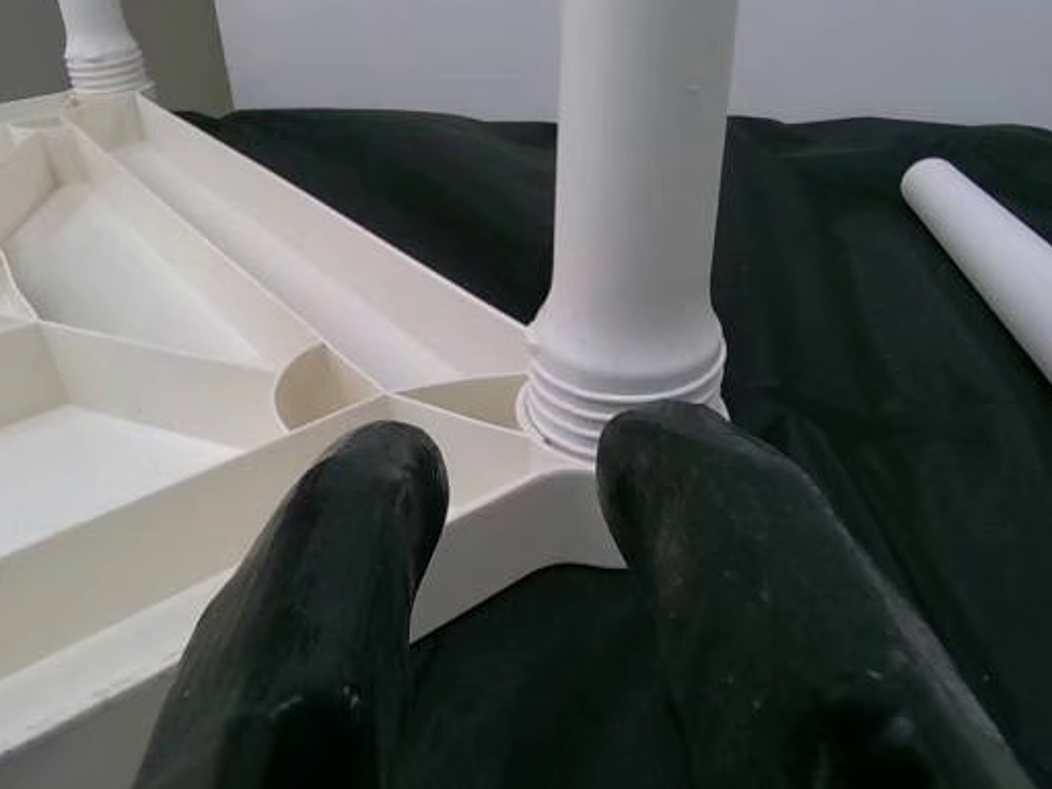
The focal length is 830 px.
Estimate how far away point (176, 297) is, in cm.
32.1
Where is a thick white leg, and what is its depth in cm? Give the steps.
Pixel: (653, 124)
Opposite edges: (560, 157), (720, 171)
Span in the image = sqrt((720 - 560)^2 + (171 - 157)^2) = 161 px
Actual span ≈ 3.3 cm
Distance from the camera = focal length * actual span / span in the image = 830 * 3.3 / 161 = 17.0 cm
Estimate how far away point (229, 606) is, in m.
0.066
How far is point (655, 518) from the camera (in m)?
0.081
